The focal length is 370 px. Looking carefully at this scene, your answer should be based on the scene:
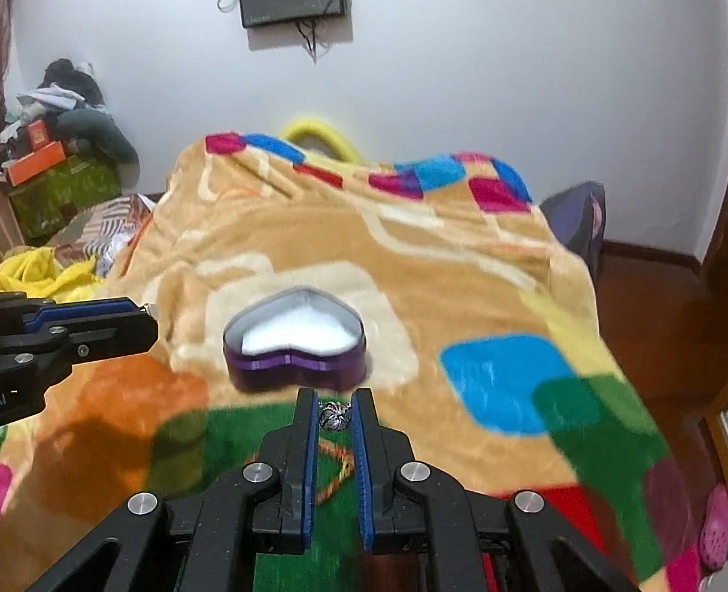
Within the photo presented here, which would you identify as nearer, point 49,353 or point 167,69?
point 49,353

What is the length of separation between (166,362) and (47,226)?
1.675 m

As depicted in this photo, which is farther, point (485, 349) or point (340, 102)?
point (340, 102)

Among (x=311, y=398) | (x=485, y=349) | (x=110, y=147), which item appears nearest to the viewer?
(x=311, y=398)

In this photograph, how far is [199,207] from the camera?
609 millimetres

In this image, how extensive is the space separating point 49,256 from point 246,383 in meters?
0.689

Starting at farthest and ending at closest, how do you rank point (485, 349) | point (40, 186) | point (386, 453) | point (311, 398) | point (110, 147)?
point (110, 147), point (40, 186), point (485, 349), point (311, 398), point (386, 453)

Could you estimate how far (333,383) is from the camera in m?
0.242

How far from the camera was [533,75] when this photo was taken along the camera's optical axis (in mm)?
1146

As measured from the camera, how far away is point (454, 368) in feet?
0.877

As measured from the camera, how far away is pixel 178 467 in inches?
7.25

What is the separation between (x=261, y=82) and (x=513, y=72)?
1.000 meters

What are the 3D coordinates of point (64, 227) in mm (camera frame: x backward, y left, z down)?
(-1010, 1083, -267)

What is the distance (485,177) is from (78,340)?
74.0cm

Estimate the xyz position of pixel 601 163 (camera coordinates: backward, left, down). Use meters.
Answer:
(-1.304, -1.051, -0.578)

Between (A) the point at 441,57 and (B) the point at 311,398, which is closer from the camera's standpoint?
(B) the point at 311,398

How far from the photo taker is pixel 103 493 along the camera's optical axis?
14.7 centimetres

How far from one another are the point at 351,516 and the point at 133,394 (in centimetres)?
16.7

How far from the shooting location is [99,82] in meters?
1.249

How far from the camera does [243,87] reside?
1.304 m

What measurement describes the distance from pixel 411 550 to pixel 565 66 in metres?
1.617

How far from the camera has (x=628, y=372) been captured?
3.238ft

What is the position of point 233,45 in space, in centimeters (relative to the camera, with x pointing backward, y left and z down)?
(-118.7, 49.8, -102.8)
